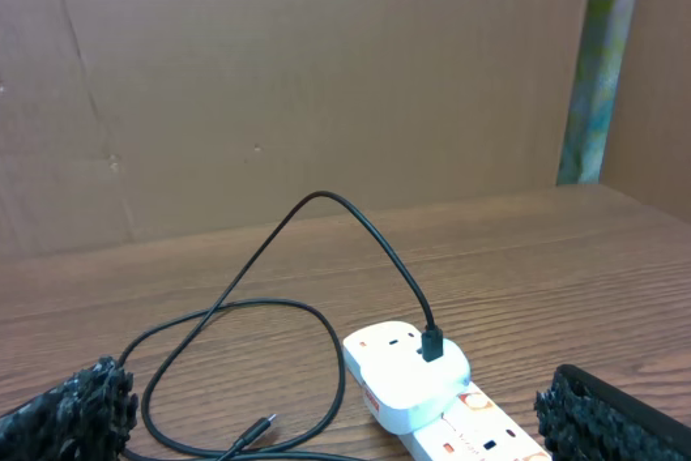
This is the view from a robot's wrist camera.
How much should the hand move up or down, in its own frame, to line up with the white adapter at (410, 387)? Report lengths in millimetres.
127mm down
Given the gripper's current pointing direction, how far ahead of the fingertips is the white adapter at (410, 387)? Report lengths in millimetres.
127mm
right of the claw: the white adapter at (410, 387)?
Yes
